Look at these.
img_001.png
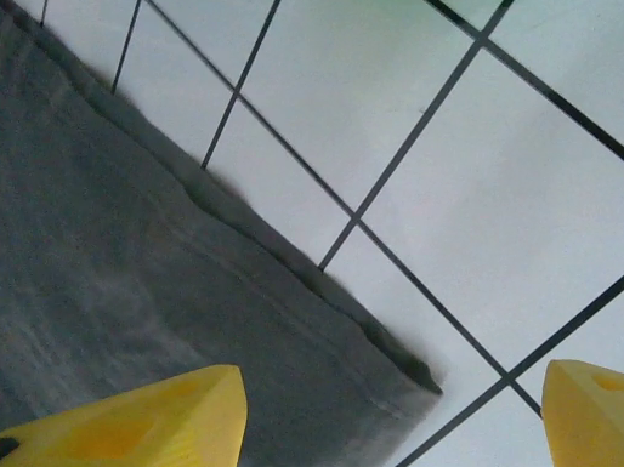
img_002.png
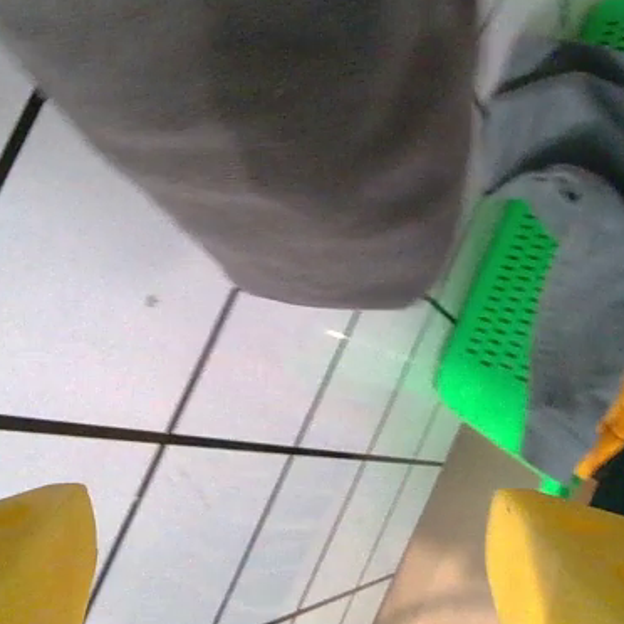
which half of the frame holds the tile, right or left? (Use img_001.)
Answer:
right
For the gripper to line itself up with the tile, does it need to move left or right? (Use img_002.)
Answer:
left
